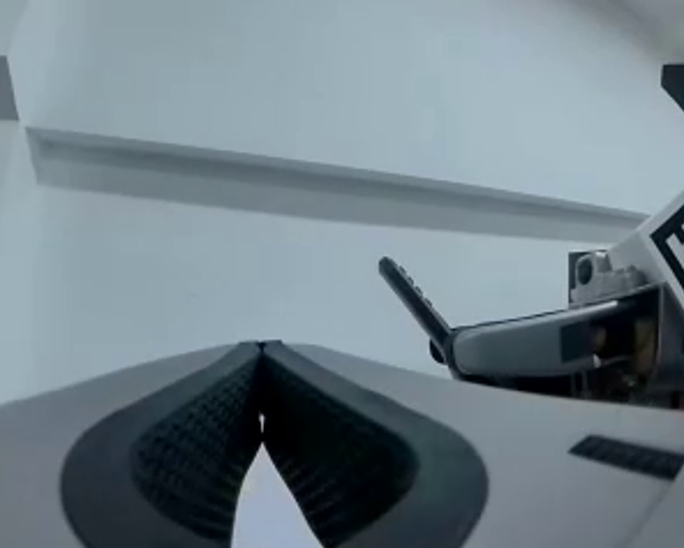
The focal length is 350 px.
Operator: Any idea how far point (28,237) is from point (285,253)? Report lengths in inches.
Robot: 33.3 inches
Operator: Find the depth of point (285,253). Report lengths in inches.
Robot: 45.2 inches
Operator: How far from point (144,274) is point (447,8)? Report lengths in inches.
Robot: 61.8 inches
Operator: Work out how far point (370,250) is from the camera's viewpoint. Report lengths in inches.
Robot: 49.7 inches
